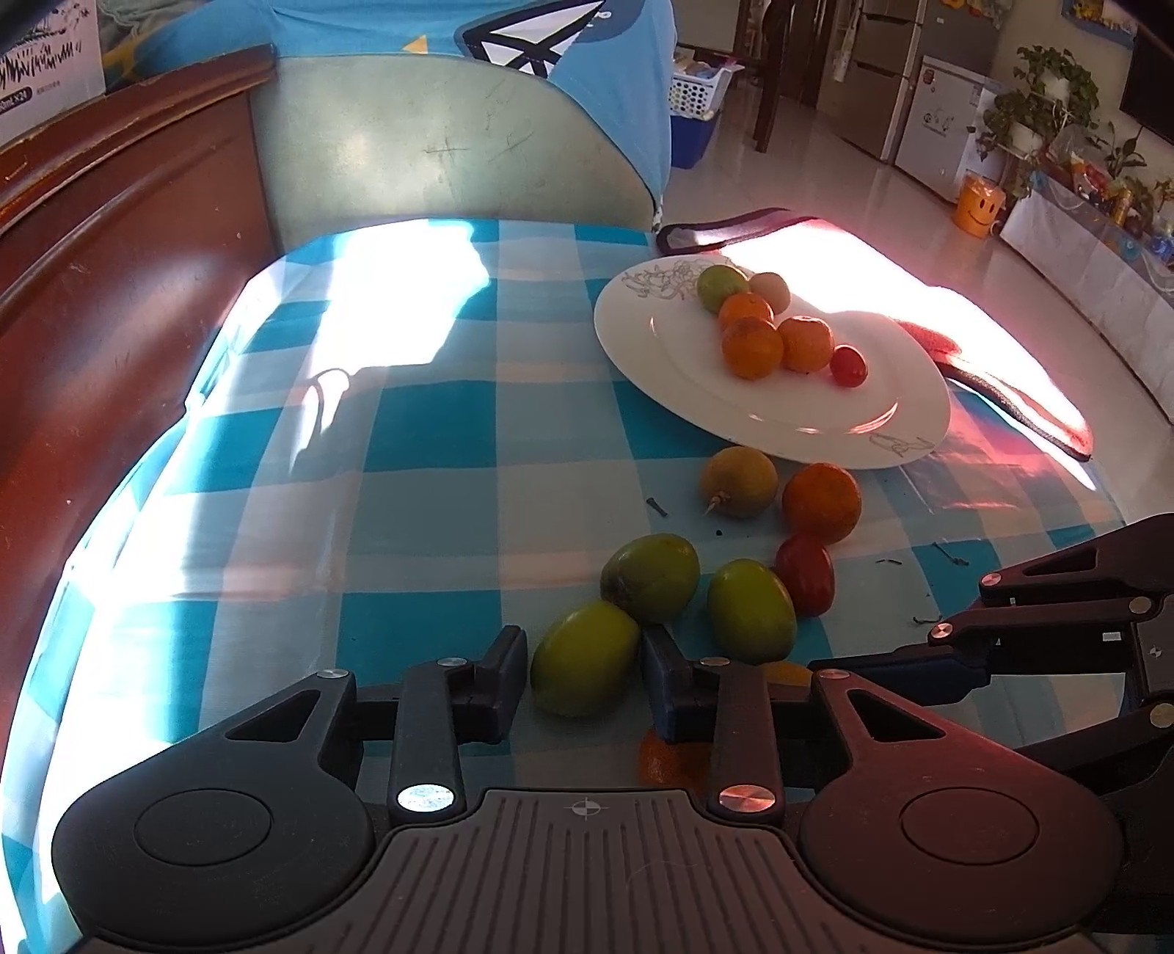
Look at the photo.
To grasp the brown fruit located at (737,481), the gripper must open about 3.0 centimetres.
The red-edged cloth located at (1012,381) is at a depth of 27.9 centimetres.
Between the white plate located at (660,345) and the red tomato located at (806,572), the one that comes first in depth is the red tomato.
